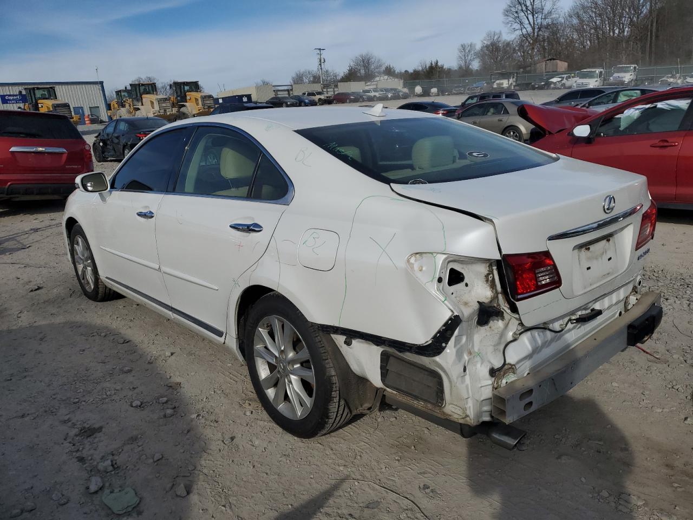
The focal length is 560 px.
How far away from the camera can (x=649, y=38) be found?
64938 mm

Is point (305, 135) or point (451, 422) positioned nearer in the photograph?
point (451, 422)

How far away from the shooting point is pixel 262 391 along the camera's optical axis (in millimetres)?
3115

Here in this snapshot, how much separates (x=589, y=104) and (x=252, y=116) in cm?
1682

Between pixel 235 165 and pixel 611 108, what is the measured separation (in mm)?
5536

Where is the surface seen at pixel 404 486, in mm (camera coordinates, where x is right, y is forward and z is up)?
(267, 2602, -1047)

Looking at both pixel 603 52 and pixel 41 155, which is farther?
pixel 603 52

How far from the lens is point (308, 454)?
2885mm

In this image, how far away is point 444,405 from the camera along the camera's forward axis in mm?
2236

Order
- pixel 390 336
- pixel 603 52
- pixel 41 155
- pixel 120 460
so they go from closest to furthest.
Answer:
pixel 390 336
pixel 120 460
pixel 41 155
pixel 603 52

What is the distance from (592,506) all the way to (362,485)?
999mm

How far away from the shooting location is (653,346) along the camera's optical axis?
372 cm

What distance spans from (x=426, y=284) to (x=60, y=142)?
31.3 ft

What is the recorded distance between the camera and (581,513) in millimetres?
2340

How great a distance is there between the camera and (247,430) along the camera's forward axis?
10.2 feet

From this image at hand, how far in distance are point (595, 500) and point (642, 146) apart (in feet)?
17.3

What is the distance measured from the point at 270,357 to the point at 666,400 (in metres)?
2.20

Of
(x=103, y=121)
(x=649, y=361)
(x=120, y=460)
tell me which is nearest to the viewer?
(x=120, y=460)

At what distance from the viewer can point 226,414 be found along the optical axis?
10.8 feet

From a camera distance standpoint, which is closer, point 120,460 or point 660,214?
point 120,460

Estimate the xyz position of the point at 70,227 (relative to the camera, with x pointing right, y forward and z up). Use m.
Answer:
(-2.61, 5.32, 0.30)

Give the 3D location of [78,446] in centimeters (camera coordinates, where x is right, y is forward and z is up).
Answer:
(-144, 302, -100)

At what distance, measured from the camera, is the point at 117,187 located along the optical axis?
174 inches
